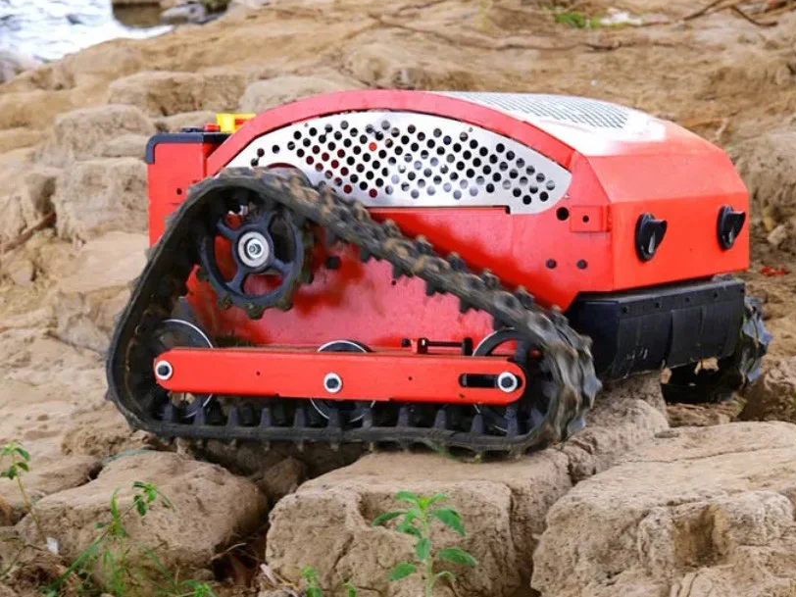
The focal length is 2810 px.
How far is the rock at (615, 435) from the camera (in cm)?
694.5
